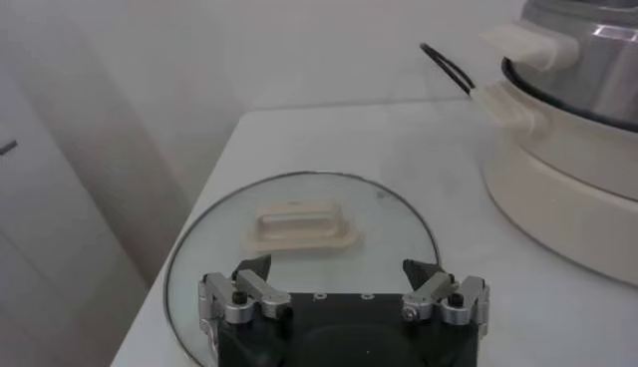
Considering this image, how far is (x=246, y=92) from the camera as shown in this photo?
2.012 feet

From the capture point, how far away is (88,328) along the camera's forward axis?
0.572 metres

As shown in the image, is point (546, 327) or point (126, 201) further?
point (126, 201)

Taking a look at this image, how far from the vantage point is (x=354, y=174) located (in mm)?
462

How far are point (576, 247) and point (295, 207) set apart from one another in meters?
0.271

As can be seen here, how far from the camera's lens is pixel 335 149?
514 mm

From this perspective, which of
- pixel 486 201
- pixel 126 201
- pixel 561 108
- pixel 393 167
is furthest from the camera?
pixel 126 201

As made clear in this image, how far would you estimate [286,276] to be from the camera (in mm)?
330

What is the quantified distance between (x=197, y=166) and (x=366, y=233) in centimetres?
47.2

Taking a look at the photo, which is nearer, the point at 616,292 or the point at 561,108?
the point at 561,108

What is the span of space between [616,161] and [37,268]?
2.299 feet

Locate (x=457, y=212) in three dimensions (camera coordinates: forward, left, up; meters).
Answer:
(0.392, -0.163, -0.033)

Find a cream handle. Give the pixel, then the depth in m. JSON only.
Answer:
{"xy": [301, 224], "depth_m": 0.327}

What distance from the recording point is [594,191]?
0.915ft

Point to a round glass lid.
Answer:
(300,249)

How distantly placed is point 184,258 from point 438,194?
31.2 cm

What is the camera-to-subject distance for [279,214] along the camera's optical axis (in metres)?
0.320

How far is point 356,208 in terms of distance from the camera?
40.1 centimetres

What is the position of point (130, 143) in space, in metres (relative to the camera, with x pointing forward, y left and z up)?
(0.670, 0.392, 0.086)
